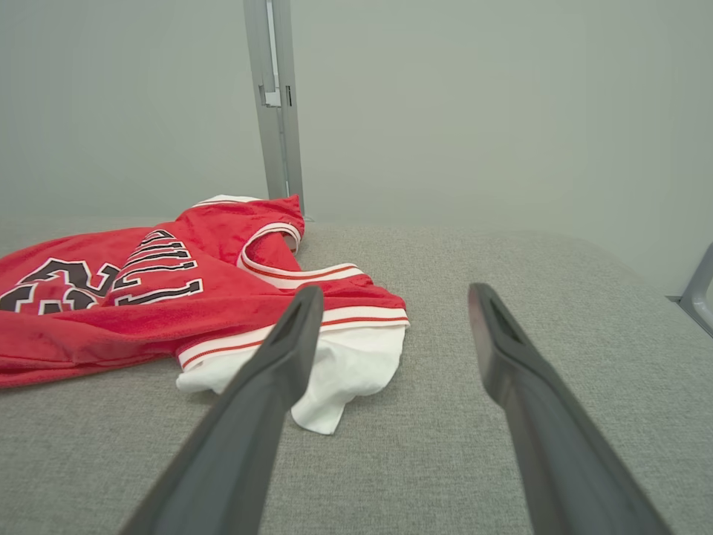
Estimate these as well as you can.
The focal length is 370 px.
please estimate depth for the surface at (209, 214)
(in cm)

38.9 cm

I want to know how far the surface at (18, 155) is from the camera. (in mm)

772 mm

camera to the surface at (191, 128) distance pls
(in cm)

72.4 cm

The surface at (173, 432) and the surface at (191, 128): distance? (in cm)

66.1 cm

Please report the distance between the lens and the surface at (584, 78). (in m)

0.632 m

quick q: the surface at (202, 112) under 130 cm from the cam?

yes

